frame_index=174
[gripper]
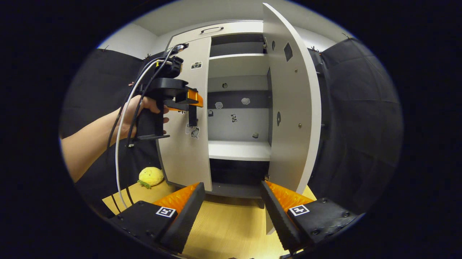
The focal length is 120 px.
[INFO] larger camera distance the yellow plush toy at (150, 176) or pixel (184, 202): yellow plush toy at (150, 176)
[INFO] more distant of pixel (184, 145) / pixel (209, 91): pixel (209, 91)
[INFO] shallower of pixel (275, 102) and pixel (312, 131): pixel (312, 131)
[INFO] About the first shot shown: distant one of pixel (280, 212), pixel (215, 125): pixel (215, 125)
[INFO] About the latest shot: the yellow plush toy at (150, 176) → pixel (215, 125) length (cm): 57.7
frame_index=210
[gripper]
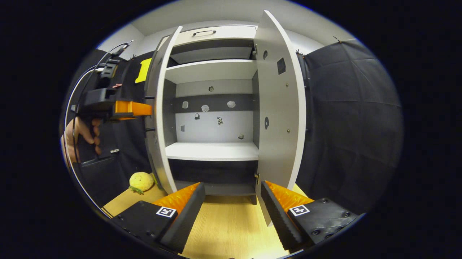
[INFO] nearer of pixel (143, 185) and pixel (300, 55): pixel (143, 185)
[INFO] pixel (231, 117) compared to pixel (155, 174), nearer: pixel (155, 174)
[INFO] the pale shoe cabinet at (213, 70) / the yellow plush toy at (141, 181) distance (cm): 84.9
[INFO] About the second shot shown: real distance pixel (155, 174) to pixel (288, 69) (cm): 62.1
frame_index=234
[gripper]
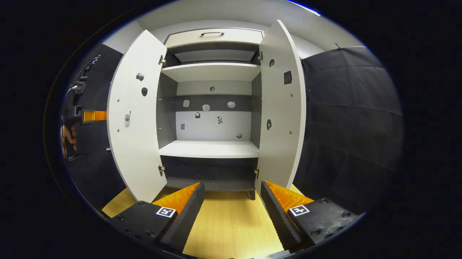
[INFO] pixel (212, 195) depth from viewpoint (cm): 54.4
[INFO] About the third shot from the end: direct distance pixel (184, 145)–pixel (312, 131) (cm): 41.1
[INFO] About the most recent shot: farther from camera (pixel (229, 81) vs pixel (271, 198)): pixel (229, 81)
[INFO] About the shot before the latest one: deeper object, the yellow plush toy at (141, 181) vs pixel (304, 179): pixel (304, 179)
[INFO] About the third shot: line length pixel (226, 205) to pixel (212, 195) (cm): 11.6
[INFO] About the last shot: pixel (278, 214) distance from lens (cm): 6.9
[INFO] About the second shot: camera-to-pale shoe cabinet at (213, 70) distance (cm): 48.9
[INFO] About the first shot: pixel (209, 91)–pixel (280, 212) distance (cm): 70.4
